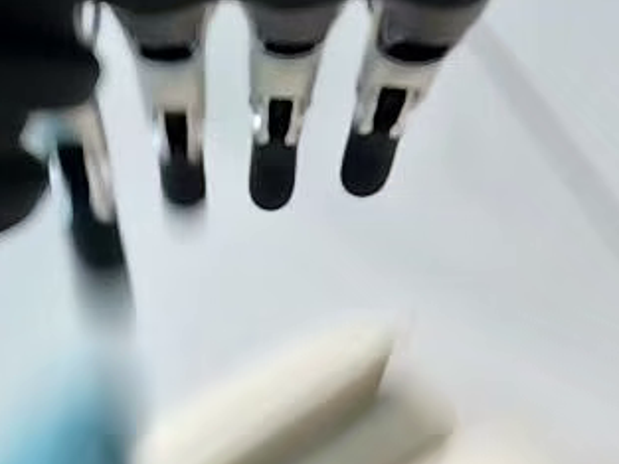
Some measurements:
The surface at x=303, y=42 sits 11.6 centimetres from the camera.
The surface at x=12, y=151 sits 5.3 centimetres from the camera.
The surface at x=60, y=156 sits 12.3 centimetres from the camera.
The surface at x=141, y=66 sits 11.4 centimetres from the camera.
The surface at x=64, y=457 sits 11.3 centimetres from the camera.
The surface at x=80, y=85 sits 5.6 centimetres from the camera.
